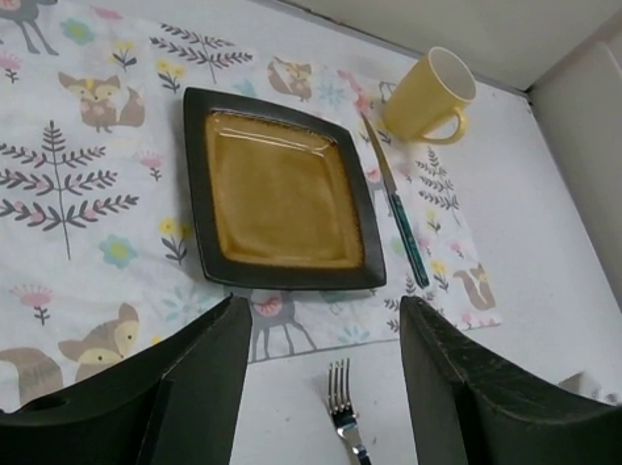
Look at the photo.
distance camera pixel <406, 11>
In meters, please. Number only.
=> 0.75
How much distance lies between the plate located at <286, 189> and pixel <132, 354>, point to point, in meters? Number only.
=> 0.22
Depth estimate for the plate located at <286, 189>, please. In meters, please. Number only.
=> 0.51
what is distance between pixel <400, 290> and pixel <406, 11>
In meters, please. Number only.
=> 0.44
